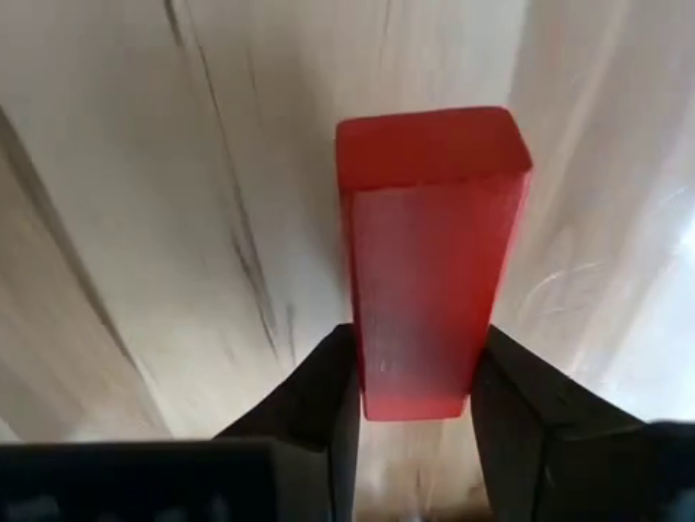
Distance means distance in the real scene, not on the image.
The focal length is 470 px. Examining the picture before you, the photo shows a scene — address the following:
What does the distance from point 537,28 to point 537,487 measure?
75mm

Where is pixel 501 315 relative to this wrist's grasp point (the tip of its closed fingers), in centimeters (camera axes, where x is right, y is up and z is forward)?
(2.9, 0.4, 2.1)

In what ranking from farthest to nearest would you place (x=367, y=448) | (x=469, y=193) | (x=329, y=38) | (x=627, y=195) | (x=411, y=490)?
(x=411, y=490) → (x=367, y=448) → (x=627, y=195) → (x=329, y=38) → (x=469, y=193)

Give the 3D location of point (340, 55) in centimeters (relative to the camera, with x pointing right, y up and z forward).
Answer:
(-0.1, 3.6, 8.3)

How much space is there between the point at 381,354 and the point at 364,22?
6.0cm

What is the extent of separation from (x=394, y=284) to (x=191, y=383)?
3.64 inches

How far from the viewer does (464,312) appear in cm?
7.9

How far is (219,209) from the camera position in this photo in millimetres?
103

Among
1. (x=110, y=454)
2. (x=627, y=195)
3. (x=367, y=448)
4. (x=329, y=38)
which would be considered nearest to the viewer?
(x=110, y=454)

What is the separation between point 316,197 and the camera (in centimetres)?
10.2

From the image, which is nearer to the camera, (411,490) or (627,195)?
(627,195)

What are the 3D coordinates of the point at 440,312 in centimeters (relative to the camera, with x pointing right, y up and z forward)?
(1.6, -0.9, 7.9)

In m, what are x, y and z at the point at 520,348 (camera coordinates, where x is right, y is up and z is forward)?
(0.033, -0.017, 0.088)

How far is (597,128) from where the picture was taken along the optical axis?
0.311ft

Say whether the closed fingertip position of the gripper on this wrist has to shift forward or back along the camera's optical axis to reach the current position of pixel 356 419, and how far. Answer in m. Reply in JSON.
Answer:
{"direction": "back", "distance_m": 0.024}

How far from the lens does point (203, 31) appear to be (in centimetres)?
8.0

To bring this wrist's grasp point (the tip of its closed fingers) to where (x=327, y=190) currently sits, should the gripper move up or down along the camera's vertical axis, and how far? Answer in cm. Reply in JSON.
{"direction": "up", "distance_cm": 3.4}

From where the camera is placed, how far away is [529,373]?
77mm

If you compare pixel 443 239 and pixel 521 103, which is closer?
pixel 443 239

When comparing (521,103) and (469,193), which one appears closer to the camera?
(469,193)

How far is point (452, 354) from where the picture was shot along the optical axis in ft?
0.293

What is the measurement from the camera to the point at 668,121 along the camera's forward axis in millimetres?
94

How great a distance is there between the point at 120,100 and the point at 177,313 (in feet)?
0.184

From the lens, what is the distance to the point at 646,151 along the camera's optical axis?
0.099 meters

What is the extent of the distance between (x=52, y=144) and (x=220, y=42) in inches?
1.53

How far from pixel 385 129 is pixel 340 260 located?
53mm

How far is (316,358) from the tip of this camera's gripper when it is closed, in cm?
3.1
